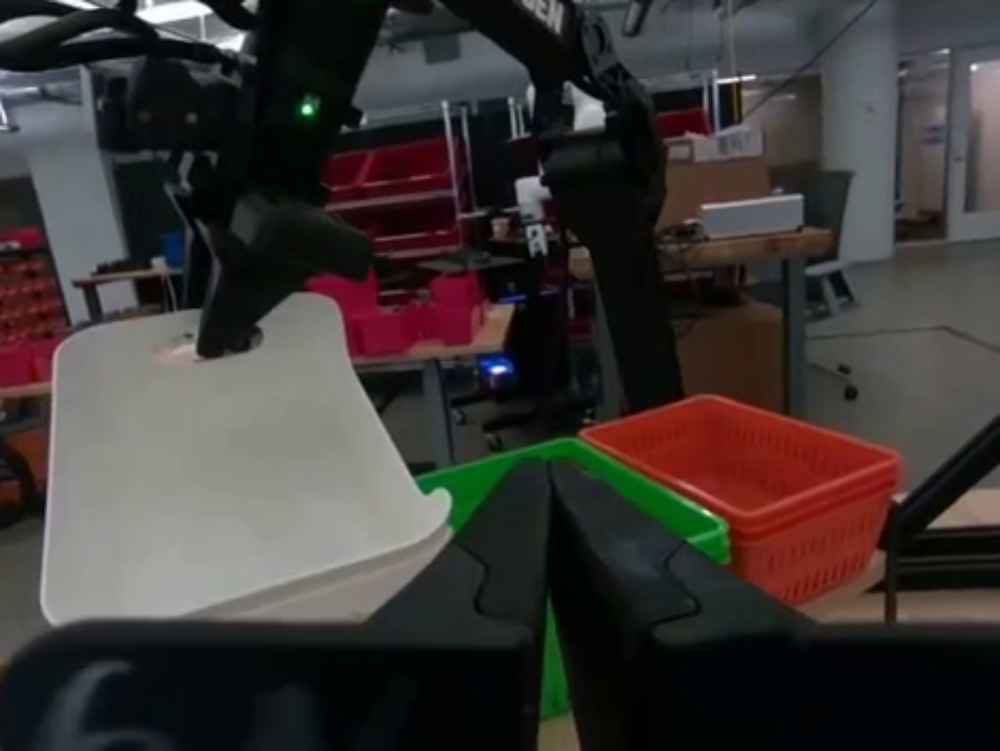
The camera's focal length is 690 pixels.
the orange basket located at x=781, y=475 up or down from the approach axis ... down
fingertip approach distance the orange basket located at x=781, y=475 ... 0.283 m
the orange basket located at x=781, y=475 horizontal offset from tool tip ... right 0.168 m
